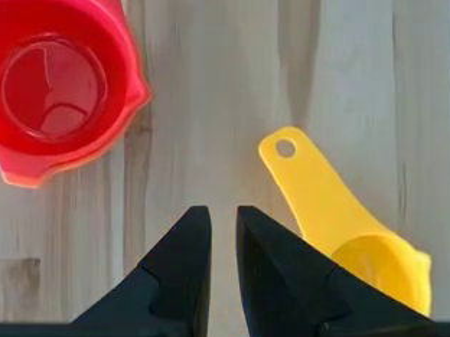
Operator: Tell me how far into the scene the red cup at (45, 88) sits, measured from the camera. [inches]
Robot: 9.7 inches.
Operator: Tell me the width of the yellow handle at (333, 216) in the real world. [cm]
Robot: 3.2 centimetres.
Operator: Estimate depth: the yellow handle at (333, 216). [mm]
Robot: 247 millimetres.
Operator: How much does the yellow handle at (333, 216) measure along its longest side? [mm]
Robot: 69 millimetres.
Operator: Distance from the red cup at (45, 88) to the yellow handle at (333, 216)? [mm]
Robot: 166 millimetres.
